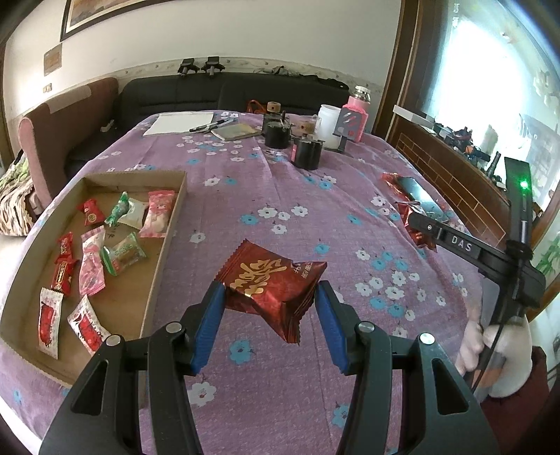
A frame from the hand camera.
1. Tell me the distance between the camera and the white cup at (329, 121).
474 mm
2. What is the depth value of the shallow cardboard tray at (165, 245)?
196 mm
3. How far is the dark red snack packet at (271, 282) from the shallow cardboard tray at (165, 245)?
139 mm
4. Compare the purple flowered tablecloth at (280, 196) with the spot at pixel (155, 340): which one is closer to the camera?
the spot at pixel (155, 340)
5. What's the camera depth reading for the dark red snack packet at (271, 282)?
105 mm
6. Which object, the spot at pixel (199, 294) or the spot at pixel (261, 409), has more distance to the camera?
the spot at pixel (199, 294)
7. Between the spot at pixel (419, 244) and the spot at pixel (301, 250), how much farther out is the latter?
61 mm
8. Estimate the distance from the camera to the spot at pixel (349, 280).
237 mm
